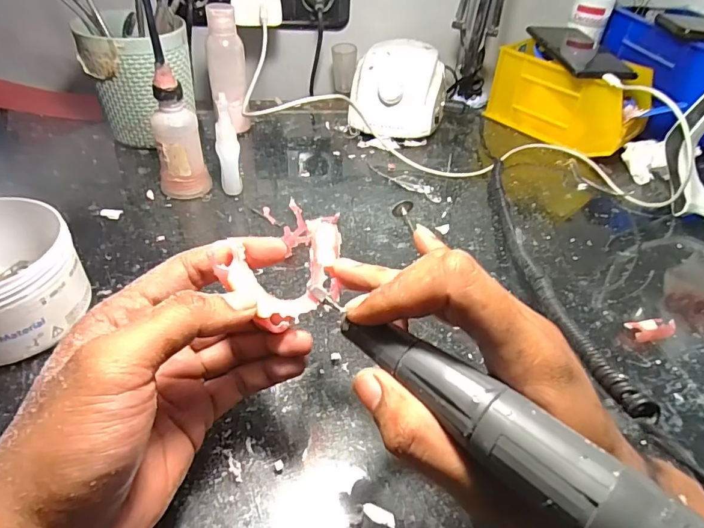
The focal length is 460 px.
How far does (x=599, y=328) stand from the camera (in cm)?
33.3

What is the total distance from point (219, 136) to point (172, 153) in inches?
1.65

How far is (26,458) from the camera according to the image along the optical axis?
151 mm

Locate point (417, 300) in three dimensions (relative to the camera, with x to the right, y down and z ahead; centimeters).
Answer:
(2.4, 1.3, 16.3)

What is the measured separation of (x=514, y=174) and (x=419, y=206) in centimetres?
13.2

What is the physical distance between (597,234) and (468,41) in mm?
287

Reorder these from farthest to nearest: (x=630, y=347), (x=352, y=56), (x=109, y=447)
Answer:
(x=352, y=56) → (x=630, y=347) → (x=109, y=447)

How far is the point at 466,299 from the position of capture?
0.156 meters

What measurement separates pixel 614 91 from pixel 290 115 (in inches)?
14.32

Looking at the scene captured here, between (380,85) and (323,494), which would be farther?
(380,85)

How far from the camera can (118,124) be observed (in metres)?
0.463

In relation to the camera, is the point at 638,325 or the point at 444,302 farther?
the point at 638,325

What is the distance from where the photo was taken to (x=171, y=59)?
43.7cm

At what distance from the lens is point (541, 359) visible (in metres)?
0.157

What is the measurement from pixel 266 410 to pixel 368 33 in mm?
503

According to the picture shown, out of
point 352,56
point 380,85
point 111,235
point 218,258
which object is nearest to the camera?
point 218,258

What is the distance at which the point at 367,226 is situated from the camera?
0.410m

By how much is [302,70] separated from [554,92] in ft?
1.038

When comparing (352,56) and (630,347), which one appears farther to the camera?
(352,56)

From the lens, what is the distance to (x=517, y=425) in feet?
0.472

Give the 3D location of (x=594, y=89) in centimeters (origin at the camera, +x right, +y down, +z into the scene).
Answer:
(26.2, -18.8, 48.3)

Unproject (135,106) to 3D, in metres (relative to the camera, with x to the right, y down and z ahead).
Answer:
(-0.204, -0.149, 0.443)

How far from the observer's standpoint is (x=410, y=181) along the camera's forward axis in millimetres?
450
